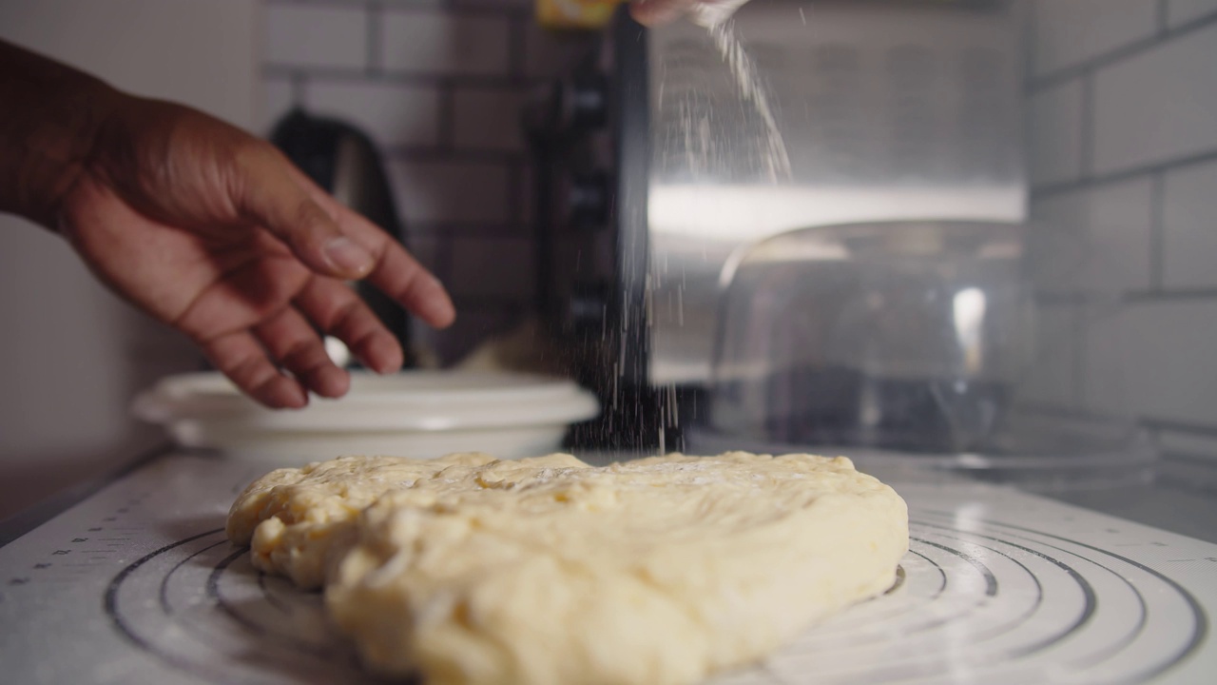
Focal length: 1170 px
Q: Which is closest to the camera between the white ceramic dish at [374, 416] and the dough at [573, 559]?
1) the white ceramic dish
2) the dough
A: 2
